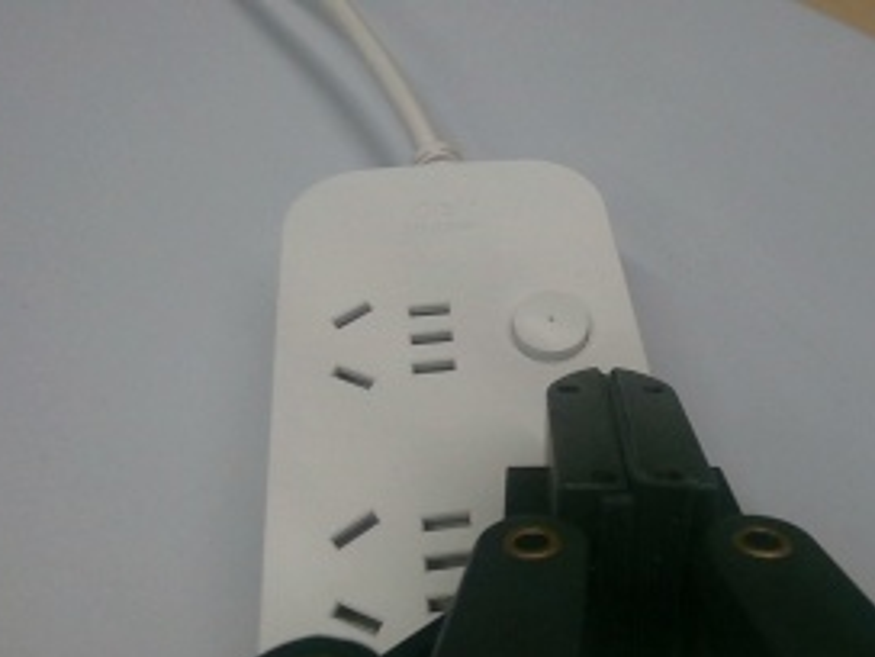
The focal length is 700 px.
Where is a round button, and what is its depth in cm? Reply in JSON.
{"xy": [554, 326], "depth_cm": 12.7}
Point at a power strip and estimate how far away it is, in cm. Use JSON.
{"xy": [445, 404], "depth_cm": 11.9}
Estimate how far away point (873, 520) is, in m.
0.15
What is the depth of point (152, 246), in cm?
17.5
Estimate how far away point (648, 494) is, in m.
0.07
